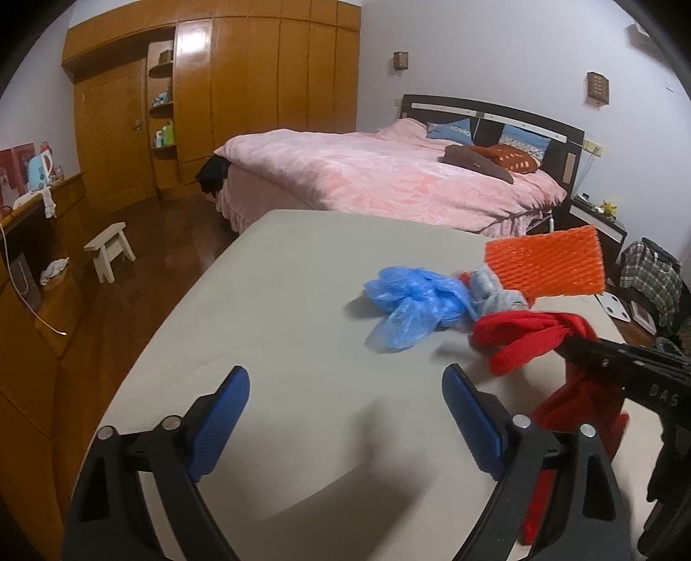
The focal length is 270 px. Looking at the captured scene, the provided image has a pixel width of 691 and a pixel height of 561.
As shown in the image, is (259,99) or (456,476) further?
(259,99)

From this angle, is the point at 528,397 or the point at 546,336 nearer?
the point at 546,336

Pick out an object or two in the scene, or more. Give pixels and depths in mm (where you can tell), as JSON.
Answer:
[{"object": "knotted grey cloth", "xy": [497, 294], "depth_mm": 212}, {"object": "crumpled blue plastic bag", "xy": [415, 302], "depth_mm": 211}, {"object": "pink bed", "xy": [380, 177], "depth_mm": 590}, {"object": "small white stool", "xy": [110, 248]}, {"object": "orange foam net sleeve", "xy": [546, 263]}, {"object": "wooden wardrobe", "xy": [242, 86], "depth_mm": 2000}]

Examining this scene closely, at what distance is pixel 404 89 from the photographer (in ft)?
7.478

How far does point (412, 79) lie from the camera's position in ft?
6.983

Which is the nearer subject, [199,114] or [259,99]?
[199,114]

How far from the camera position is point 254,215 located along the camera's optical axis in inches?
40.42

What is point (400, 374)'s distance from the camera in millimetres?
191

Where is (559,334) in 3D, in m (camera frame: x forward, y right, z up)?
(0.138, 0.149, -0.028)

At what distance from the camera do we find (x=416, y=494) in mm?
119

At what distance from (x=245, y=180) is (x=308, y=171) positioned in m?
0.608

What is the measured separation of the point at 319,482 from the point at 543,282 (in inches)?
9.77

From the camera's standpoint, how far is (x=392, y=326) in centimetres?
20.7

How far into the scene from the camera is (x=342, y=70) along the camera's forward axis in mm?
2481

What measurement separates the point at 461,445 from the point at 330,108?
11.747 ft

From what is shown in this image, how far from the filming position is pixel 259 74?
6.576 feet

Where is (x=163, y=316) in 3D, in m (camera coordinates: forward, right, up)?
(0.976, -0.809, -0.099)

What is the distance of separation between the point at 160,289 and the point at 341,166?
3.649 ft
